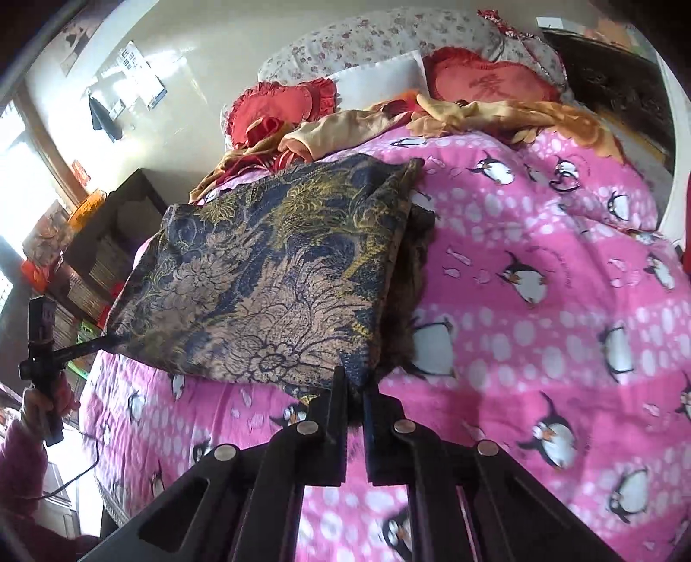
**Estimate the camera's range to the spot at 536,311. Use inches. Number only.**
7.0

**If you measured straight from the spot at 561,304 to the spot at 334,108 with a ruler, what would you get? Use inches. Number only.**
29.2

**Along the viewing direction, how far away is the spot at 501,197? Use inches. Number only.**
8.8

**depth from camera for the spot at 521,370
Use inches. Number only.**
6.4

